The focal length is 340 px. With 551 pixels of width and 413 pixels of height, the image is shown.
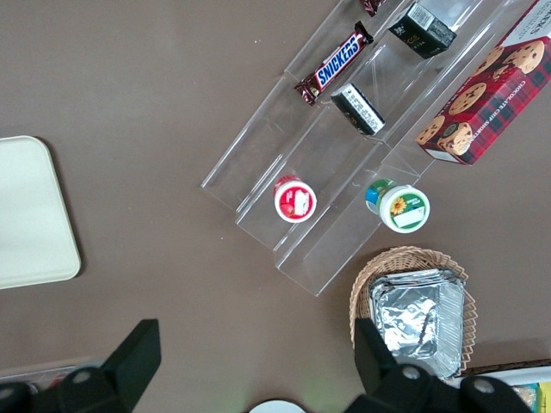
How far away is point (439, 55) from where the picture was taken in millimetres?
528

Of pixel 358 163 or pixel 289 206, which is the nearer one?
pixel 289 206

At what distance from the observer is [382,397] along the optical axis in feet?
0.294

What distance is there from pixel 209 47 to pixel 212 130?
0.128 metres

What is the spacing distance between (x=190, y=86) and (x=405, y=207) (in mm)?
392

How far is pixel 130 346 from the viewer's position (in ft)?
0.385

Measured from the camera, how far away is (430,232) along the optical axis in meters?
0.640

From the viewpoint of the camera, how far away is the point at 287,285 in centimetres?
64.9

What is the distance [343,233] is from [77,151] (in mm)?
463

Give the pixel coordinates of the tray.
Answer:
[29,215]

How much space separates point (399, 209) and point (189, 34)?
42.1cm

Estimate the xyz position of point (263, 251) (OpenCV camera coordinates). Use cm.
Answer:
(-3.3, 8.8, 63.3)

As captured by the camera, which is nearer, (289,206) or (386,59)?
(289,206)

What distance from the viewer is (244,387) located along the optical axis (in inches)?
27.15

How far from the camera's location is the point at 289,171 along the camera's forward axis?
59.6cm

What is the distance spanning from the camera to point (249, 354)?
67.5cm

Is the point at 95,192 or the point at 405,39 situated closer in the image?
the point at 405,39

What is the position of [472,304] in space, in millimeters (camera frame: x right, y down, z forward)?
(351, 184, 632)
